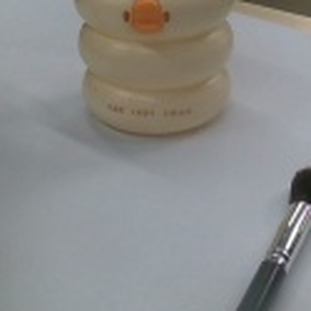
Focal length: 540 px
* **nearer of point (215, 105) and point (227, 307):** Point (227, 307).
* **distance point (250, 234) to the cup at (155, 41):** 12.5 cm.
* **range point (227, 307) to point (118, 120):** 15.4 cm.
